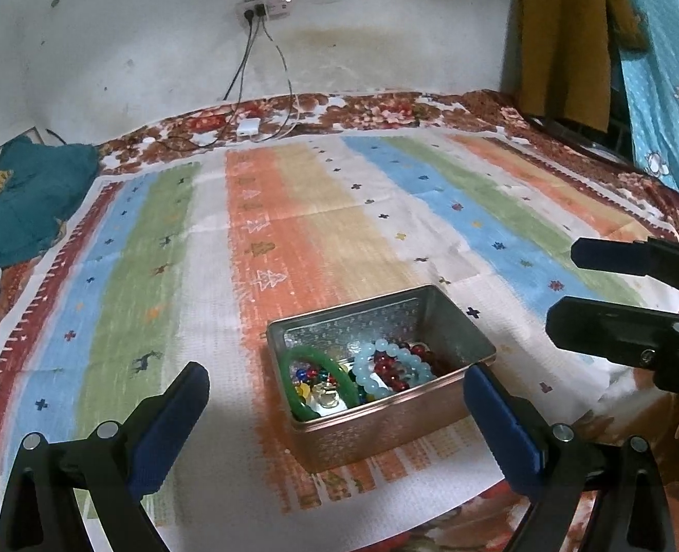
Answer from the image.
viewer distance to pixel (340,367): 0.25 m
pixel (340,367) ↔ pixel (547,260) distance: 0.34 m
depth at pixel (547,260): 0.39 m
